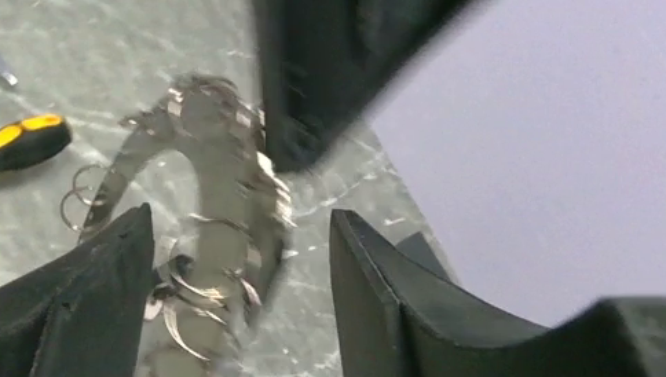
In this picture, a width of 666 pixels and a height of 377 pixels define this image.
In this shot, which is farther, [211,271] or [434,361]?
[211,271]

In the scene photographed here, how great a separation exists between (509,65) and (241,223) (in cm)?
60.7

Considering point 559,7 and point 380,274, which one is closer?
point 380,274

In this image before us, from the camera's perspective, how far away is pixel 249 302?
156mm

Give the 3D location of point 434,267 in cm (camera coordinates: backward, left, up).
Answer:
(-65.8, -10.5, -8.3)

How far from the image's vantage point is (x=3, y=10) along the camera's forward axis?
0.415m

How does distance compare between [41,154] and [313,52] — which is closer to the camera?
[313,52]

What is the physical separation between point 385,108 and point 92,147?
44.9 centimetres

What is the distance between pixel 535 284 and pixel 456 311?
66.9 cm

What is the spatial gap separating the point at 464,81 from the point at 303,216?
0.941ft

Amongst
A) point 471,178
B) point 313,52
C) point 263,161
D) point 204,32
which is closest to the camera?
point 313,52

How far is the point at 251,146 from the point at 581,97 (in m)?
0.590

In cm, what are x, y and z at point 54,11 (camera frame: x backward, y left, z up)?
(-45.6, 22.7, 14.4)

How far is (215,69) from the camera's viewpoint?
58.6 cm

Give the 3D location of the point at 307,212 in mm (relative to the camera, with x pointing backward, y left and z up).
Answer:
(-581, 26, -23)

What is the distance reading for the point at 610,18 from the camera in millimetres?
639

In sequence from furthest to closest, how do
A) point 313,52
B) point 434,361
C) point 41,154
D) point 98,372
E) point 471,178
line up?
point 471,178, point 41,154, point 313,52, point 98,372, point 434,361

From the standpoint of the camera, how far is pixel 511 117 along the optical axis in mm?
705

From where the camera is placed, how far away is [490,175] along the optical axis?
725 millimetres

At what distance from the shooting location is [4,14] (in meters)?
0.413

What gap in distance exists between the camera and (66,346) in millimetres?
82

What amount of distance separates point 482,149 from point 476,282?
16.0cm

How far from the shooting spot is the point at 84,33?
0.469 meters
